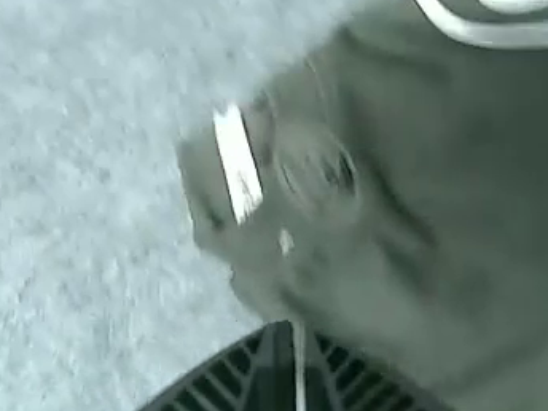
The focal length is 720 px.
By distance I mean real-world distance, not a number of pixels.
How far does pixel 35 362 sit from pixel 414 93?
184mm

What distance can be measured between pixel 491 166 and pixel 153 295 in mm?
139

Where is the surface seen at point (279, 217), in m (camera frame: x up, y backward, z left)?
(-0.004, -0.252, -0.002)

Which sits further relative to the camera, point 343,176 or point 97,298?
point 97,298

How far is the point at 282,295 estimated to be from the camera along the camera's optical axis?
0.797ft

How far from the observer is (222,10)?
0.974 ft

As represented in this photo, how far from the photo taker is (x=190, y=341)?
27.4 cm

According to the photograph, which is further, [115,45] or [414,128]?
[115,45]

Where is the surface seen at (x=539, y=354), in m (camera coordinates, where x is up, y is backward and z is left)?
(-0.044, -0.207, -0.079)

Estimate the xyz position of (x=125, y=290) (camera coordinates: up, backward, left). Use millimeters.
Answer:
(-34, -288, 58)

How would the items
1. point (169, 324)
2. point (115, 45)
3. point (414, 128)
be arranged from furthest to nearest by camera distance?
1. point (115, 45)
2. point (169, 324)
3. point (414, 128)

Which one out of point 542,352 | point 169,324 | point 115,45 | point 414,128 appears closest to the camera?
point 542,352

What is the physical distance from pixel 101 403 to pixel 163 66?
5.38 inches

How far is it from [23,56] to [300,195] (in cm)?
15.6

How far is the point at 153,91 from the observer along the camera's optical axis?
302 millimetres

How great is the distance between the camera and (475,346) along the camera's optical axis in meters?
0.214

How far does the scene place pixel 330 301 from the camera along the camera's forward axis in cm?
23.2

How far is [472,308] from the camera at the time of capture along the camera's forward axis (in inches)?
8.52

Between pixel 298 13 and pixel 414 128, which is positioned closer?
pixel 414 128

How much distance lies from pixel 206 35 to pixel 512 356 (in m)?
0.174

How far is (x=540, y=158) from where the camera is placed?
21.8cm

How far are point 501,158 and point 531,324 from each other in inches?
2.06

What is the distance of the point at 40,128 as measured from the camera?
1.044 feet
